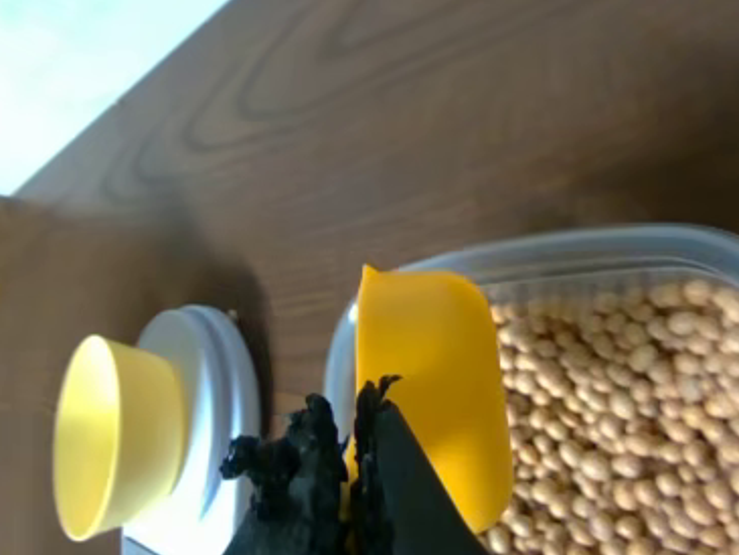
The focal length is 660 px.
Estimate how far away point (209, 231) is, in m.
0.505
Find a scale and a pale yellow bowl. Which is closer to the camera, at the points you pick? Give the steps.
Scale: at (179, 533), depth: about 40.9 cm
Pale yellow bowl: at (120, 410), depth: about 36.0 cm
Compare the depths: 36.0 < 40.9
Closer: pale yellow bowl
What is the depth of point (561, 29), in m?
0.278
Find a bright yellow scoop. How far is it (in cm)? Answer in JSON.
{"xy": [426, 331], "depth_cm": 13.8}
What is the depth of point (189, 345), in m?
0.408
